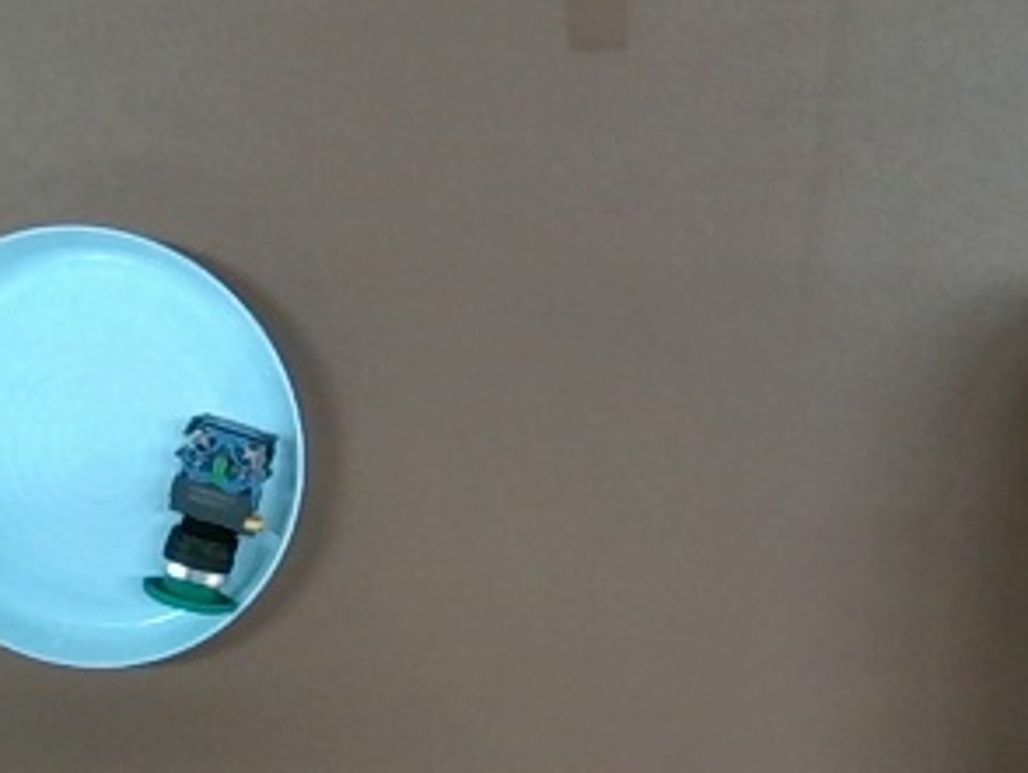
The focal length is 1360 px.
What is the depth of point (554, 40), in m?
0.54
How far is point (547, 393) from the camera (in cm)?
56.5
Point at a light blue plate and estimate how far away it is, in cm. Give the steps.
Pixel: (43, 376)
Opposite edges: (85, 229), (85, 666)
Size in pixels = 666 - 229 = 437 px
Actual size: about 18.4 cm
Depth = focal length * actual size / size in pixels = 1360 * 18.4 / 437 = 57.3 cm
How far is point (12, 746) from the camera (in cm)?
61.0
